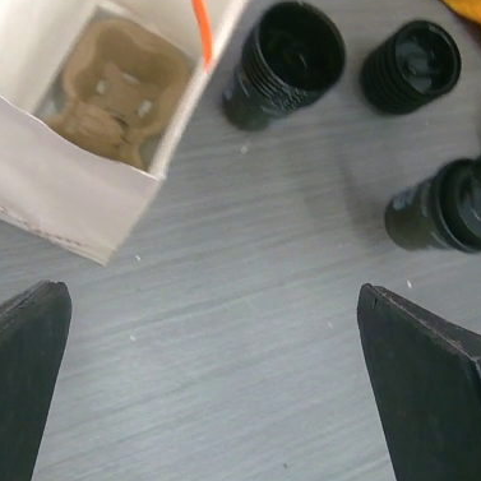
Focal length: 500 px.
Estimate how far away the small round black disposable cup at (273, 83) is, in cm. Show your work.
Real span ≈ 13.1 cm
Edges: (242, 128), (323, 14)
Span in the image = sqrt((323 - 242)^2 + (128 - 14)^2) = 140 px
Depth = focal length * real span / span in the image = 500 * 13.1 / 140 = 46.8 cm
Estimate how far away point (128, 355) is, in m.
0.45
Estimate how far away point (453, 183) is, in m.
0.44
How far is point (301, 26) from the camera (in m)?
0.46
